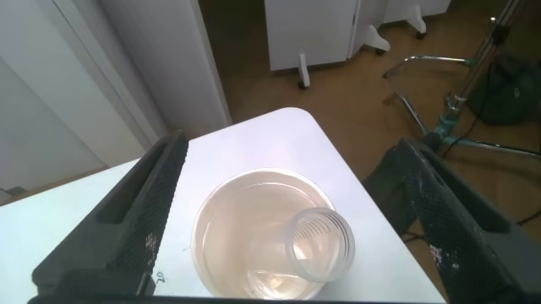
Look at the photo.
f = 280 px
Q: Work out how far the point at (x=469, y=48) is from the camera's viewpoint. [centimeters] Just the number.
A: 140.9
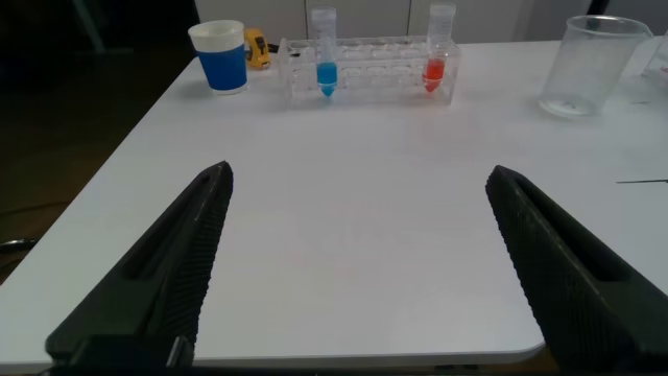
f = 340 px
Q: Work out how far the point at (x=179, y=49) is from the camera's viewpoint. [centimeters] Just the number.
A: 290.4
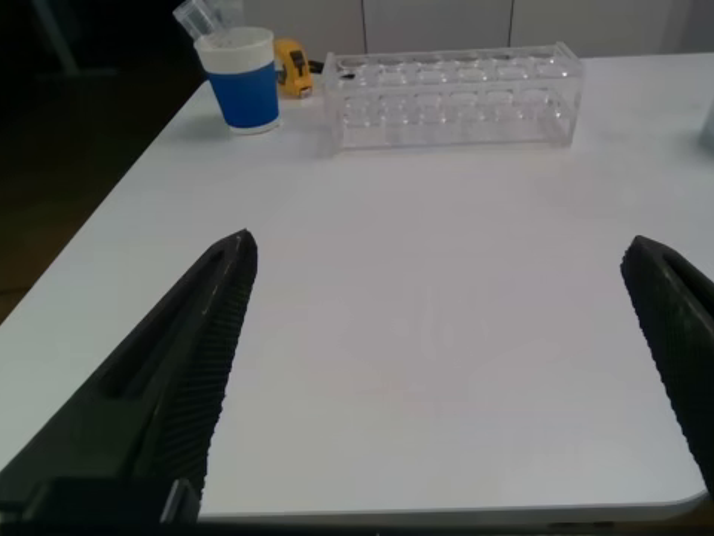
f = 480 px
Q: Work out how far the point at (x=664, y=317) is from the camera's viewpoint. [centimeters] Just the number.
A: 9.4
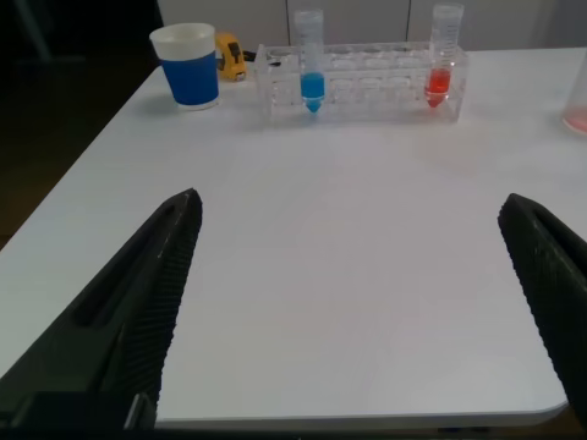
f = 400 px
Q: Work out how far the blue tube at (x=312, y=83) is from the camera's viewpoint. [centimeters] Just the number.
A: 44.4
